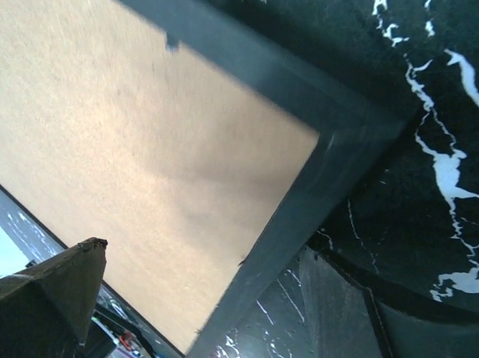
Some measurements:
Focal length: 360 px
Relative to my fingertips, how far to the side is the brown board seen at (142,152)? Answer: Left by 1.2 inches
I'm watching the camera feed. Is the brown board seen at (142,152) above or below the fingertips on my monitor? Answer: Above
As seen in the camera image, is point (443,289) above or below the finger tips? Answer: Below
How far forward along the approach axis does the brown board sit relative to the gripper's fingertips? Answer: 2.2 inches
